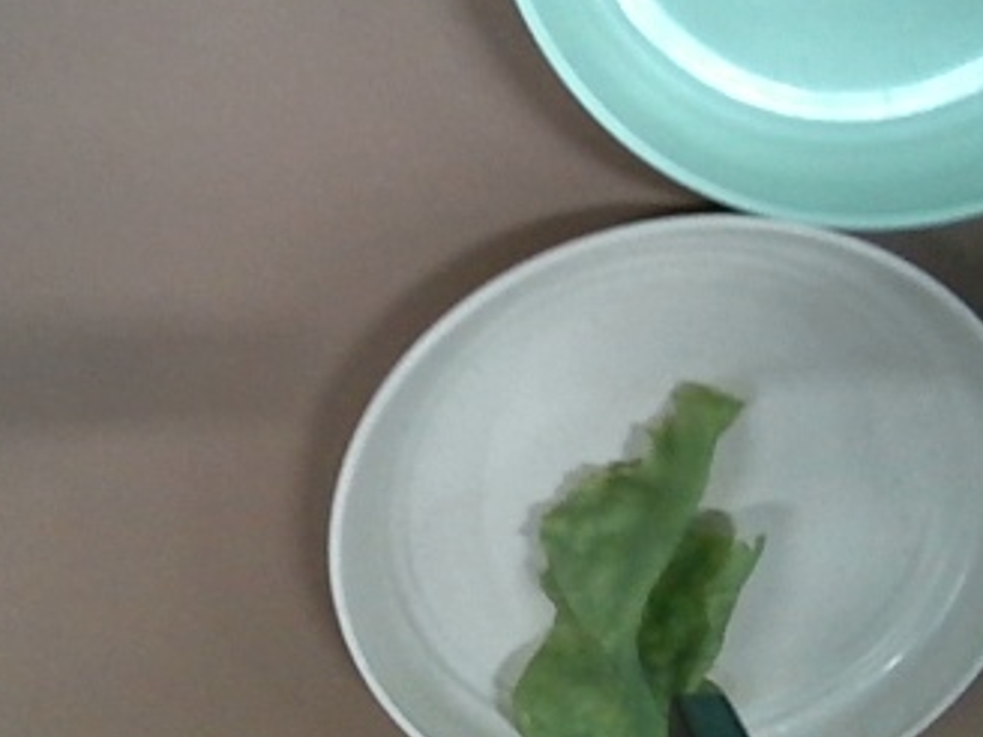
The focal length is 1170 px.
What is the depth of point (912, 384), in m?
0.317
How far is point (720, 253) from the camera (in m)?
0.302
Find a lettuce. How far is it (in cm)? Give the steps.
Pixel: (636, 585)
Opposite edges: (537, 538), (728, 618)
Span in pixels = sqrt((728 - 537)**2 + (618 - 538)**2) = 207 px
Actual span ~ 5.6 cm
Depth = focal length * actual span / span in pixels = 1170 * 5.6 / 207 = 31.7 cm
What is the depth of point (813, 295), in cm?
30.7
